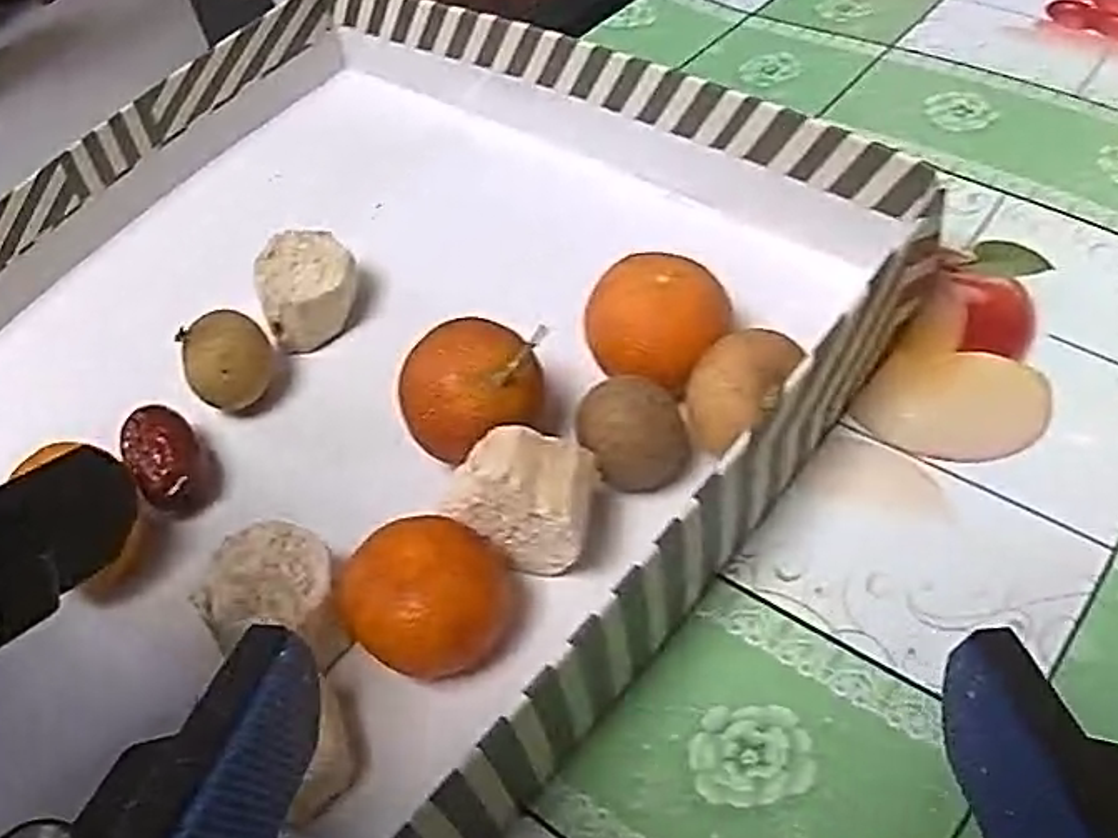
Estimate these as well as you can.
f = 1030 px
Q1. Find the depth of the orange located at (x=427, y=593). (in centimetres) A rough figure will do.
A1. approximately 17 cm

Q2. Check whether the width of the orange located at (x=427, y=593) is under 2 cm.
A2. nope

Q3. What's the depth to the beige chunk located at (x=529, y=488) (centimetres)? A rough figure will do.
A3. approximately 19 cm

